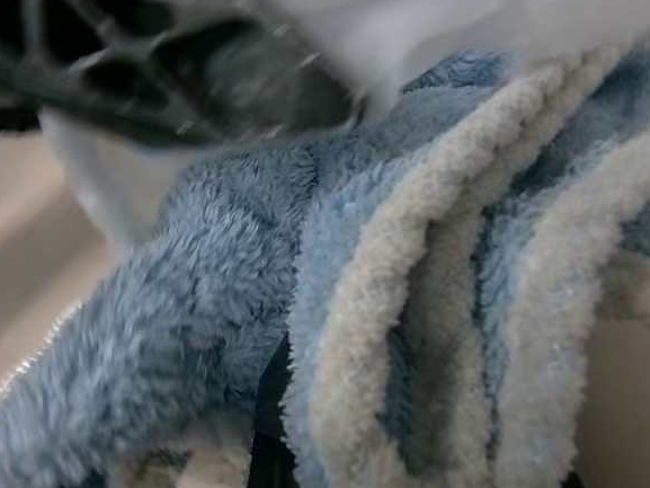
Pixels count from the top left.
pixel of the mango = No mango in this image
